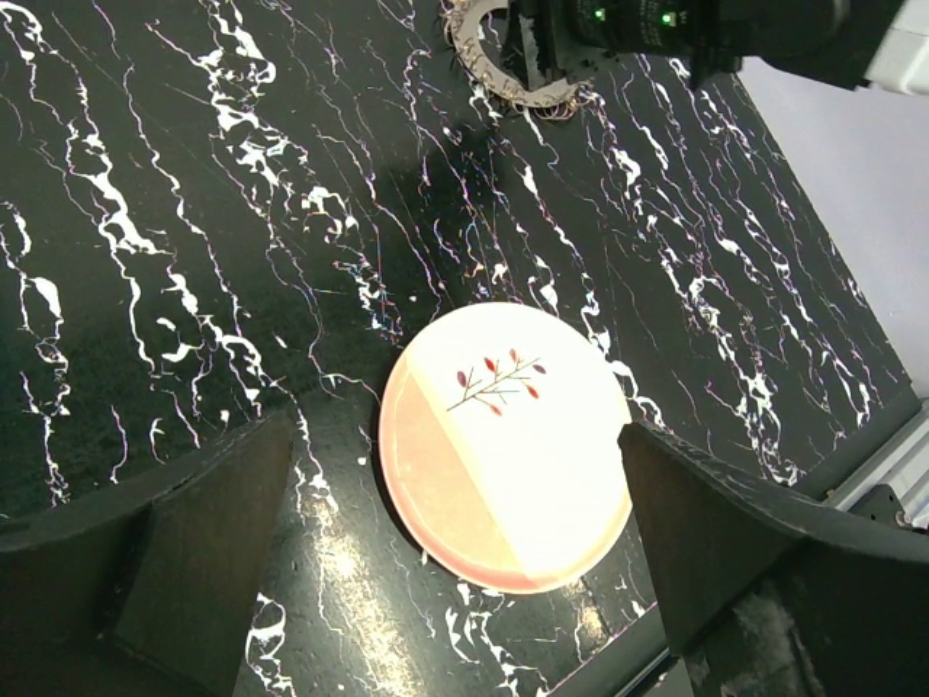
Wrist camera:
**Is the plate seen at [504, 410] beyond where the jaws end up after a 10 centimetres advance along their pointing direction?**
Yep.

**left/right distance from the fingertips to the plate seen at [504, 410]
Give it in centimeters.**
Right 2.9 centimetres.

